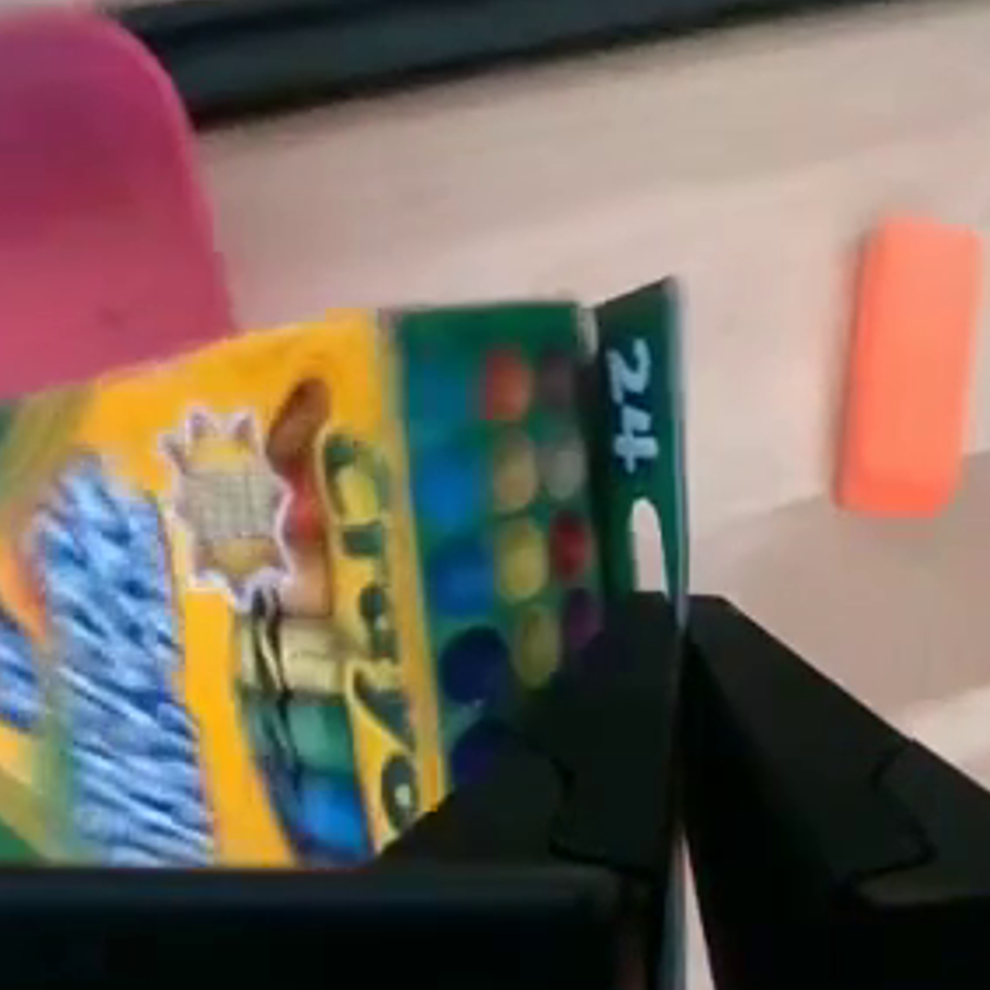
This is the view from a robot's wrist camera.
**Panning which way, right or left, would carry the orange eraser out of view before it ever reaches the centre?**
left

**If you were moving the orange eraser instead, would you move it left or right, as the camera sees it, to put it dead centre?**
left

